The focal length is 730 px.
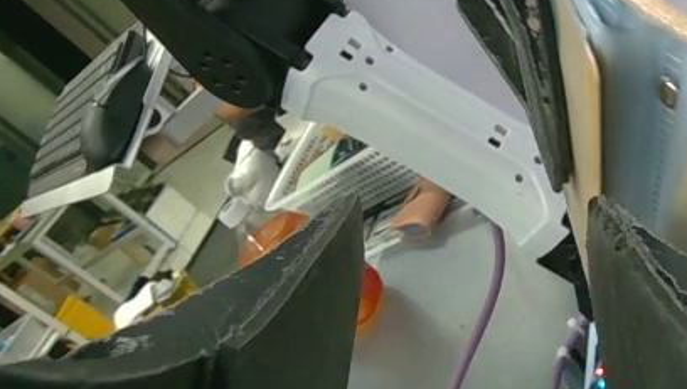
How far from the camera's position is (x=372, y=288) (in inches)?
33.57

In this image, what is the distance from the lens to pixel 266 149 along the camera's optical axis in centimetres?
169.1

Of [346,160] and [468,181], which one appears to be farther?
[346,160]

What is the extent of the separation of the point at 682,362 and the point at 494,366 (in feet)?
1.943

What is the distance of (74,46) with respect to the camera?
17.314 ft

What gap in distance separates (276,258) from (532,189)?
1.135ft

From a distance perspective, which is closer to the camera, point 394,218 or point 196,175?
point 394,218

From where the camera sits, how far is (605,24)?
133mm

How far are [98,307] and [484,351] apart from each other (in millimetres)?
3990

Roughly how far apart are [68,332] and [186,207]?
3.873 ft

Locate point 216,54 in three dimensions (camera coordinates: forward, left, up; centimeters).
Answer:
(43.2, 7.1, 8.1)

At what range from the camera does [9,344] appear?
359.4 cm

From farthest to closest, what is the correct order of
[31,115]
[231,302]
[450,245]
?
[31,115] → [450,245] → [231,302]

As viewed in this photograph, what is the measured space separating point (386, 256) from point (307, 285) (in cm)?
84.2

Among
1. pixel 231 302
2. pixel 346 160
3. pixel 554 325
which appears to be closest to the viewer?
pixel 231 302

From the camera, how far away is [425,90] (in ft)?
1.449

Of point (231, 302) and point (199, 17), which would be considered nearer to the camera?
point (231, 302)

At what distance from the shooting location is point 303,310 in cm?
10.0

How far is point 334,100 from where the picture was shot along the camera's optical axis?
1.442 ft

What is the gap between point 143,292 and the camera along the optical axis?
367.2 centimetres

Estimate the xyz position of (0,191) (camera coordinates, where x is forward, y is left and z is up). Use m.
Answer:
(5.180, 2.157, 0.044)

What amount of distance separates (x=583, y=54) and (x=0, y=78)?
5.543m

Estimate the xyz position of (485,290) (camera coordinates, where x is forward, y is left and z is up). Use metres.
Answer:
(0.725, -0.144, -0.096)
